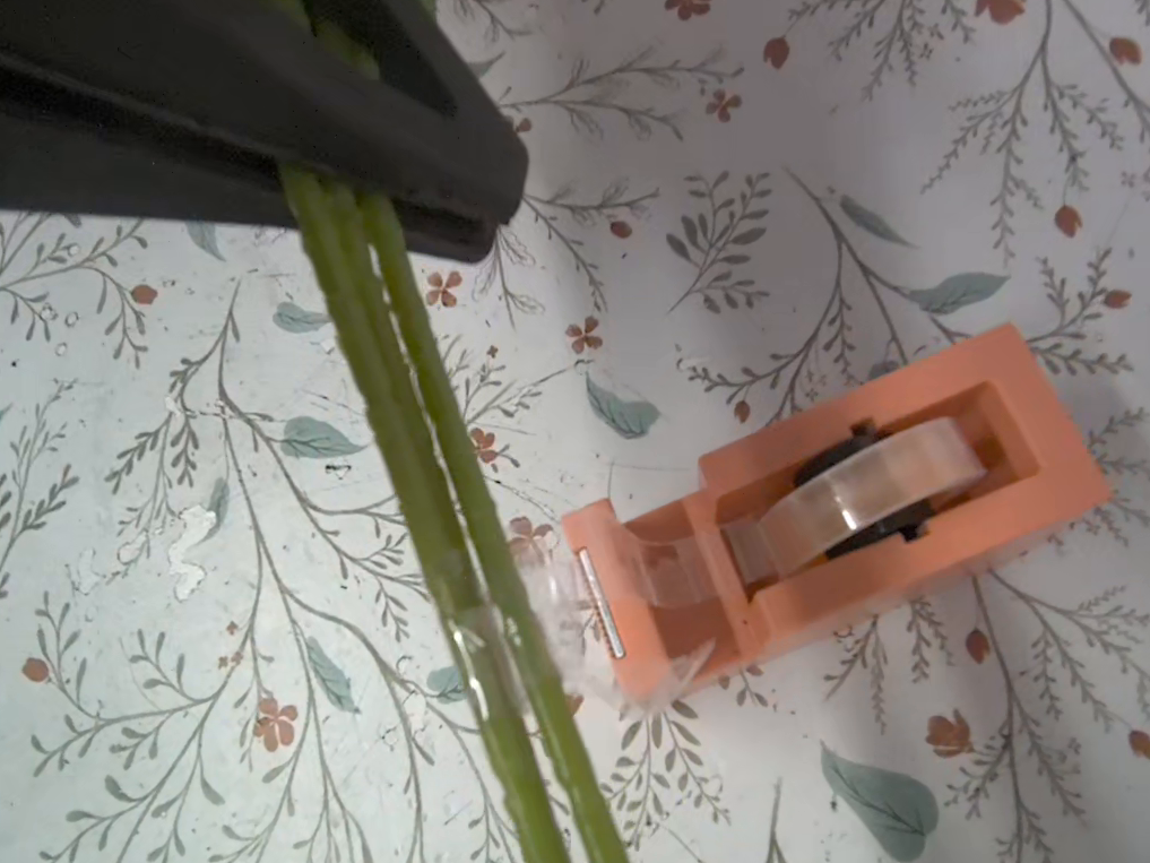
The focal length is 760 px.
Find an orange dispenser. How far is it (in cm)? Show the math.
Location: (1040, 480)
Opposite edges: (598, 617), (1066, 412)
Span in the image = sqrt((1066 - 598)^2 + (617 - 412)^2) = 511 px
Actual span: about 11.2 cm
Depth = focal length * actual span / span in the image = 760 * 11.2 / 511 = 16.7 cm
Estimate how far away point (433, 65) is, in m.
0.100
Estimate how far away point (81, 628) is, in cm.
26.2
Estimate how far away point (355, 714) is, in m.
0.239
